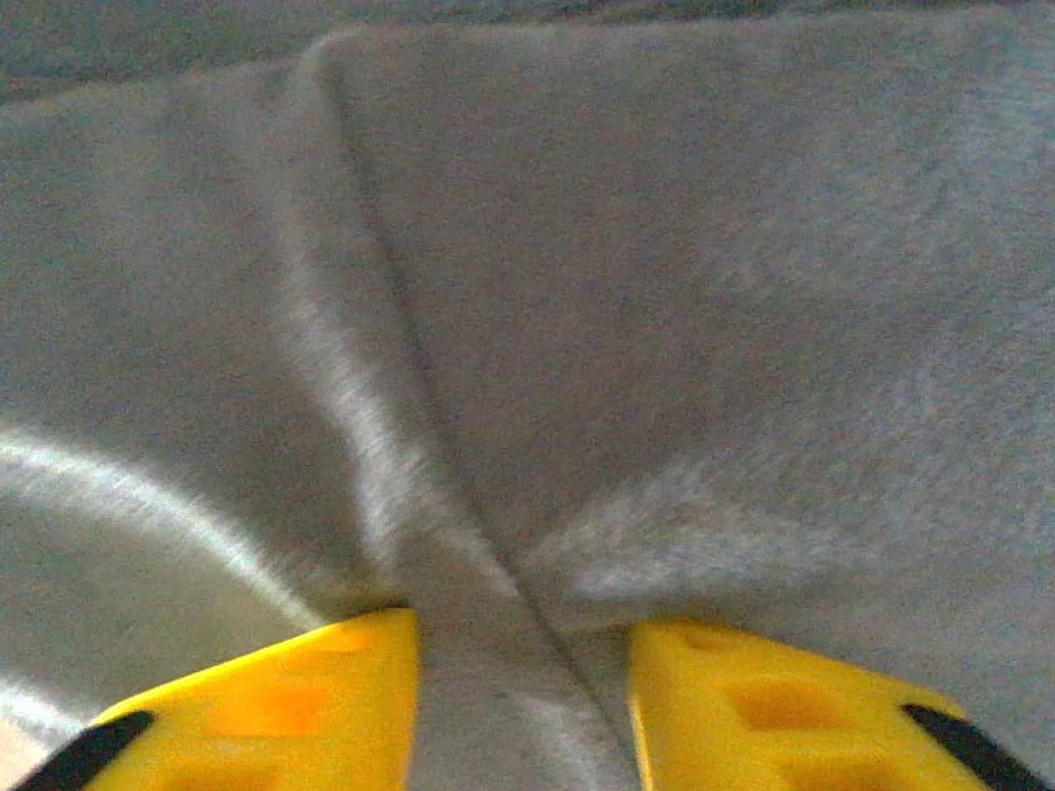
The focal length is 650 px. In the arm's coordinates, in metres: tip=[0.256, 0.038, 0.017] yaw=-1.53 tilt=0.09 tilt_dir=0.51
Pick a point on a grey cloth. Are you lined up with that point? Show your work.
Grey cloth: pixel (554, 336)
Going straight down, the gripper lands at: (523, 642)
Offset right in the picture ≈ 0.005 m
Offset up in the picture ≈ 0.044 m
Picture right, in the arm's axes = (cos(yaw), sin(yaw)) = (cos(-1.53), sin(-1.53)) = (0.041, -0.999)
Picture up, in the arm's axes = (-sin(yaw), cos(yaw)) = (0.999, 0.041)
Move = offset right * picture right + offset up * picture up = 0.005 * (0.041, -0.999) + 0.044 * (0.999, 0.041) = (0.044, -0.003) m
Goal = tip + move = (0.256, 0.038) + (0.044, -0.003) = (0.300, 0.035) m
Length of the move = sqrt(0.044^2 + (-0.003)^2) = 0.044 m
Lined up (within 0.02 m)? 0.044 >= 0.02, so no
